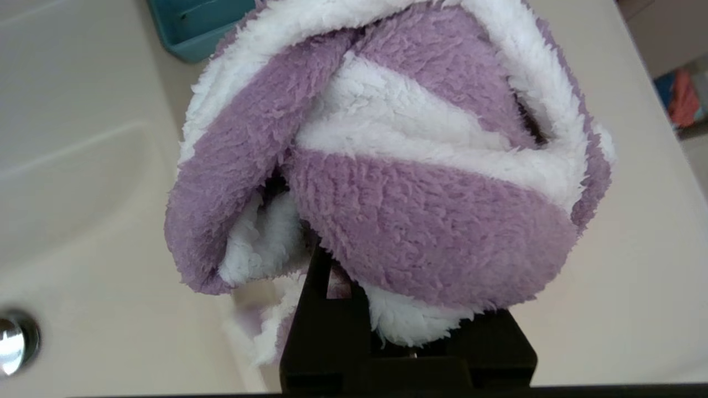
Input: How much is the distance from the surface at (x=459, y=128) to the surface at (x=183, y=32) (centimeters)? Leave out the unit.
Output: 33.8
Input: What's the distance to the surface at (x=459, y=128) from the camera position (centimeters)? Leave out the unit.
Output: 7.7
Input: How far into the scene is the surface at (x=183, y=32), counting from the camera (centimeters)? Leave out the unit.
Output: 32.6
